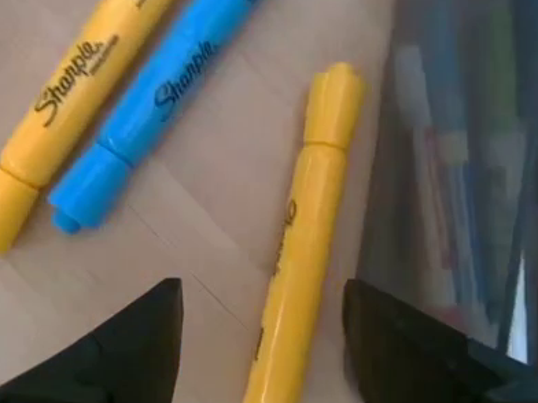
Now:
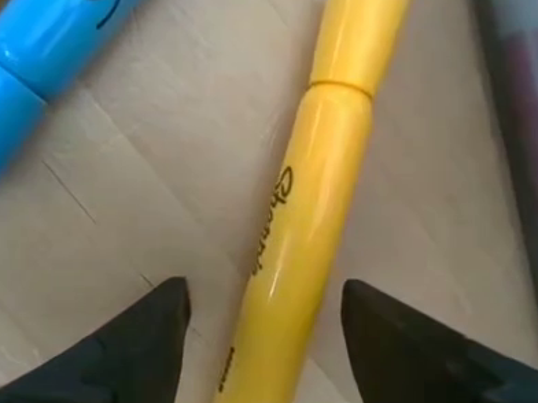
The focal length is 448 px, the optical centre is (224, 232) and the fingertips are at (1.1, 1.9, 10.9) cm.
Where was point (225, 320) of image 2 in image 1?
[256, 309]
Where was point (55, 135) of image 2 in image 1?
[138, 189]
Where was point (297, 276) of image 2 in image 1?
[303, 275]
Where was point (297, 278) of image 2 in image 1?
[303, 277]
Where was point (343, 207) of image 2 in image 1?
[330, 226]
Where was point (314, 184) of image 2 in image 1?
[310, 211]
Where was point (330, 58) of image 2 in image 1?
[315, 126]
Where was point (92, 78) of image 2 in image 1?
[160, 151]
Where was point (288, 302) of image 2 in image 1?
[299, 294]
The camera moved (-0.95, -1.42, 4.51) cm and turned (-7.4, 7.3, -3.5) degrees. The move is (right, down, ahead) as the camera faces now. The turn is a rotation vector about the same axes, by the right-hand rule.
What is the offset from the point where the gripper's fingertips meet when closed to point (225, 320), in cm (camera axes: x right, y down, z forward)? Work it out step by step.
Match in image 1: (256, 309)
Lens distortion: small
Without the rotation = (256, 309) rotated by (7.4, -7.3, 3.5) degrees = (196, 250)
Shift in y = 250 - 320 = -70 px
Pixels from centre = 250 - 232 = 18 px
Depth = (focal length * move down - pixels from centre * move ahead) / shift = (448 * (-1.42) - 18 * 4.51) / (-70) = (-636.16 - 81.18) / (-70) = -717.34 / (-70) = 10.2 cm
Right of the camera = (x - centre x) * depth / focal length = (225 - 224) * 10.2 / 448 = 0.0 cm
Down from the camera = (y - centre y) * depth / focal length = (320 - 232) * 10.2 / 448 = 2.0 cm
From the fingertips = (right, down, depth) - fingertips = (0.0, 2.0, 10.2) - (1.1, 1.9, 10.9) = (-1.1, 0.1, -0.7) cm
Between the fingers? yes
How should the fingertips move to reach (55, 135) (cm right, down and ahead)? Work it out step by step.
Match in image 1: (138, 189)
Lens distortion: small
Without the rotation = (138, 189) rotated by (7.4, -7.3, 3.5) degrees = (79, 120)
Shift in x = 79 - 55 = 24 px
Pixels from centre = 79 - 224 = -145 px
Depth = (focal length * move right - pixels from centre * move ahead) / shift = (448 * (-0.95) - (-145) * 4.51) / 24 = (-425.6 - (-653.95)) / 24 = 228.35 / 24 = 9.5 cm
Right of the camera = (x - centre x) * depth / focal length = (55 - 224) * 9.5 / 448 = -3.6 cm
Down from the camera = (y - centre y) * depth / focal length = (135 - 232) * 9.5 / 448 = -2.1 cm
From the fingertips = (right, down, depth) - fingertips = (-3.6, -2.1, 9.5) - (1.1, 1.9, 10.9) = (-4.7, -4.0, -1.4) cm
Between the fingers? no
